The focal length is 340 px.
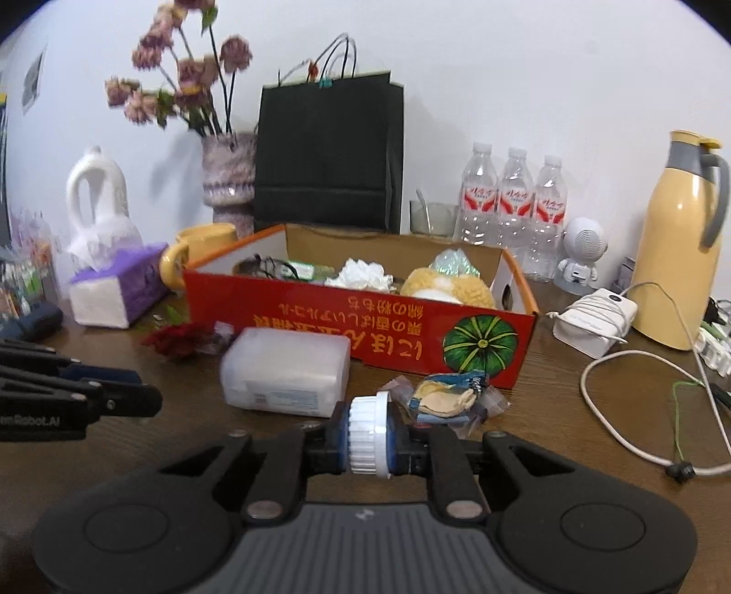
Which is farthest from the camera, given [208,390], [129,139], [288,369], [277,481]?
[129,139]

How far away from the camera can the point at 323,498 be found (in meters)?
0.173

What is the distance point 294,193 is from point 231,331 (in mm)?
335

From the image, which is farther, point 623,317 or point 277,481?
point 623,317

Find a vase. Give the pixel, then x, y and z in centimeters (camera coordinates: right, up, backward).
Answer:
(228, 178), at (-26.1, 28.5, -56.2)

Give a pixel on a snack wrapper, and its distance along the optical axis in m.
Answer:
(450, 395), 0.216 m

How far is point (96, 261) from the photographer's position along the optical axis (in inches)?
12.11

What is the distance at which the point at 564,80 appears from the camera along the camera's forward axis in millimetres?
400

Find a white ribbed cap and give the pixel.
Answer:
[368, 452]

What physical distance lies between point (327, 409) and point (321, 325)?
0.086 meters

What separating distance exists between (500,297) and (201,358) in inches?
13.17

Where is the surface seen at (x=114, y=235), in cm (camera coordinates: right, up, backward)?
(-32.4, 12.2, -33.9)

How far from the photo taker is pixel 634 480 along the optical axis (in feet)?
0.548

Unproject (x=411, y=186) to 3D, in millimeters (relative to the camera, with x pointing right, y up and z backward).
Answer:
(84, 264, -587)

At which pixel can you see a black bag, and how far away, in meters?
(329, 151), 0.496 meters

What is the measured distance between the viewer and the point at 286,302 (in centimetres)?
28.0

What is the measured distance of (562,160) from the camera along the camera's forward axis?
44.9 centimetres

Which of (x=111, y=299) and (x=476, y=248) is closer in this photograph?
(x=111, y=299)

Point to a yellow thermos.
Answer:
(675, 255)

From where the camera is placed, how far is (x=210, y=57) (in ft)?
1.298

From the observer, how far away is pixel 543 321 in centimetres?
39.2

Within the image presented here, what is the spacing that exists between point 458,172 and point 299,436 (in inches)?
23.01
